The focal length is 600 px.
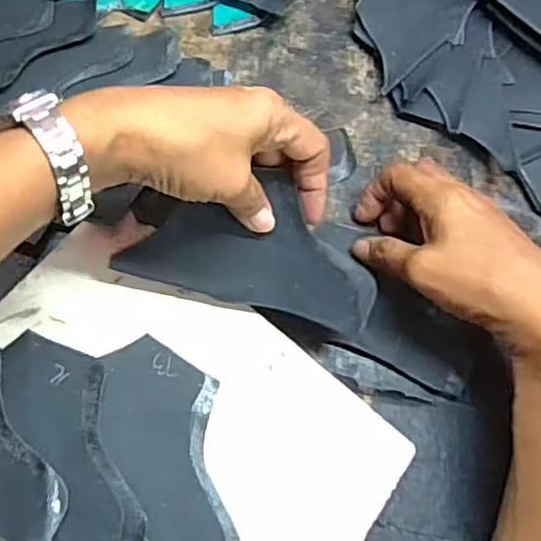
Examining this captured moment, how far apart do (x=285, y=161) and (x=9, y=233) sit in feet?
0.521

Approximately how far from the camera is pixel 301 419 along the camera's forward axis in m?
0.352

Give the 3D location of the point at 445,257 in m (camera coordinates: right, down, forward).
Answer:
(0.086, -0.011, 0.342)

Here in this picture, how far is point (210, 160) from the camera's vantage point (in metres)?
0.268

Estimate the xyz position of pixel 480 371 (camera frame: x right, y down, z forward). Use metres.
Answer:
(0.115, 0.053, 0.400)

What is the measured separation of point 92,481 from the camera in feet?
0.988

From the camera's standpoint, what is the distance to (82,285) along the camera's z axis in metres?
0.344

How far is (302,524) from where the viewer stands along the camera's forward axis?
1.102 feet

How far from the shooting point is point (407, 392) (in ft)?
1.282

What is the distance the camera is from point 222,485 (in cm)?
32.9

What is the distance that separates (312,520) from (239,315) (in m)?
0.107

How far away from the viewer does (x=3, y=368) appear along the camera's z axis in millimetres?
304

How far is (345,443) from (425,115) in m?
0.234

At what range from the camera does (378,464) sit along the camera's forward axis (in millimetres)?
355

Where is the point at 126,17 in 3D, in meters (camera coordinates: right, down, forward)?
(-0.114, -0.201, 0.436)

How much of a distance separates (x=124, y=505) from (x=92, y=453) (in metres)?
0.028

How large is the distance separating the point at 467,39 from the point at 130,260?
308mm
